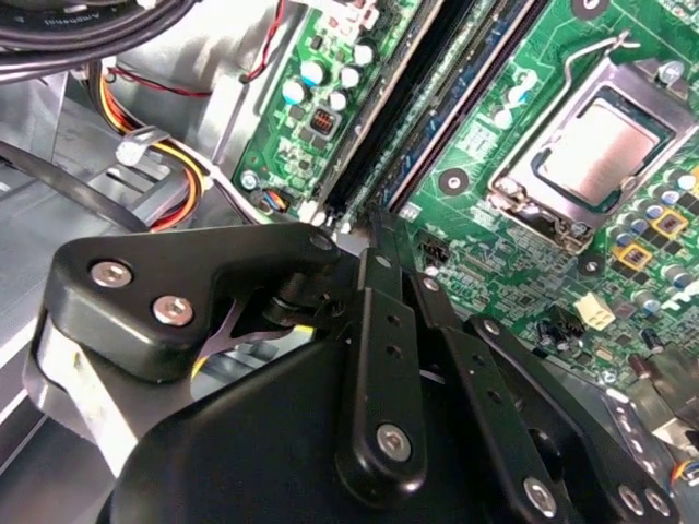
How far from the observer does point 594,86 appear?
15.0 cm

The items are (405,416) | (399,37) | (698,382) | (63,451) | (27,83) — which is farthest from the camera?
(698,382)

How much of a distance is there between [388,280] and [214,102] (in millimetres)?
110

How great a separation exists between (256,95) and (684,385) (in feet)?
0.753

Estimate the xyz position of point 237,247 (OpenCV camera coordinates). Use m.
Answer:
(-0.025, -0.003, 0.099)

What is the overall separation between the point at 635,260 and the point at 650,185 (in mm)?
33

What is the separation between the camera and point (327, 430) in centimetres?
7.0

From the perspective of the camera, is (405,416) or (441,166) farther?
(441,166)

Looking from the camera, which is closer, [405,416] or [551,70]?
[405,416]

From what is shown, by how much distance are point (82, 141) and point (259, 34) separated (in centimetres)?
7.6

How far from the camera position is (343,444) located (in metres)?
0.065

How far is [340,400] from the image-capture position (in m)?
0.077

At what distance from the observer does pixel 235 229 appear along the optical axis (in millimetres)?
105

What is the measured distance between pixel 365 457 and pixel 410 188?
0.133m

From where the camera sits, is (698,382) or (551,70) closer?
(551,70)

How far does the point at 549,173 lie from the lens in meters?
0.167

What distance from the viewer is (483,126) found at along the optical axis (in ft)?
0.541

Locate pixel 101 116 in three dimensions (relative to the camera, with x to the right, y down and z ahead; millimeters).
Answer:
(-85, -49, 147)

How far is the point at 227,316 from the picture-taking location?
100mm

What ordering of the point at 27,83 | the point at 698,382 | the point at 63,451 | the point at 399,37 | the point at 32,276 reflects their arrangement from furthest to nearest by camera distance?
1. the point at 698,382
2. the point at 63,451
3. the point at 399,37
4. the point at 27,83
5. the point at 32,276

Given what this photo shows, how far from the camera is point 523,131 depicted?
0.536ft

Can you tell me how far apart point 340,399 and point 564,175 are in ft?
0.446

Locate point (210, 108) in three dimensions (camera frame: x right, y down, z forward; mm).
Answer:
(-56, -61, 175)
